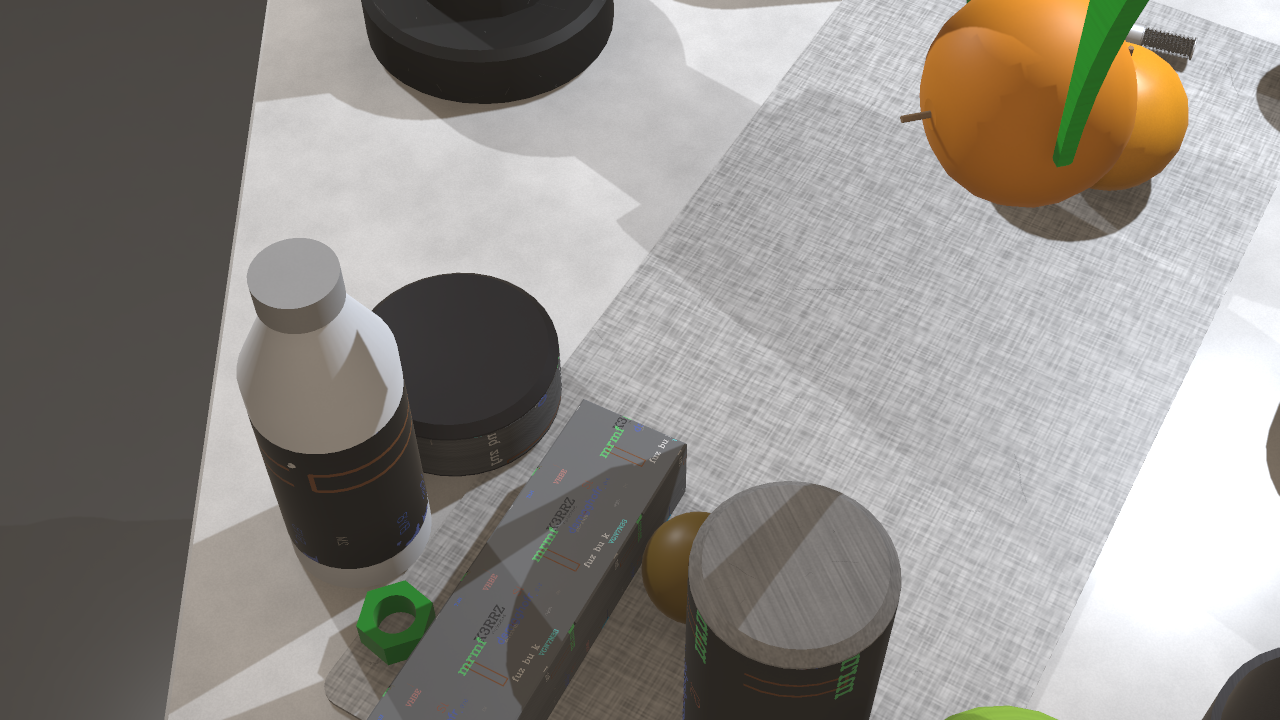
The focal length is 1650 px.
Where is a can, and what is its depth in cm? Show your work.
Pixel: (474, 369)
Edges: (449, 273), (509, 463)
Size in pixels = sqrt((509 - 449)^2 + (463 - 273)^2) = 199 px
Actual size: about 8.6 cm
Depth = focal length * actual size / size in pixels = 1650 * 8.6 / 199 = 71.3 cm
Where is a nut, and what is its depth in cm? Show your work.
Pixel: (387, 606)
Edges: (368, 648), (416, 589)
Size in pixels = sqrt((416 - 368)^2 + (648 - 589)^2) = 76 px
Actual size: about 2.8 cm
Depth = focal length * actual size / size in pixels = 1650 * 2.8 / 76 = 60.8 cm
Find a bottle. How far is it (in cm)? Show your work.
Pixel: (332, 419)
Edges: (255, 436), (405, 388)
Size in pixels = sqrt((405 - 255)^2 + (436 - 388)^2) = 157 px
Actual size: about 5.4 cm
Depth = focal length * actual size / size in pixels = 1650 * 5.4 / 157 = 56.8 cm
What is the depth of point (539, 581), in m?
0.602
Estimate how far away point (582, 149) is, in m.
0.785
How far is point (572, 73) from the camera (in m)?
0.805
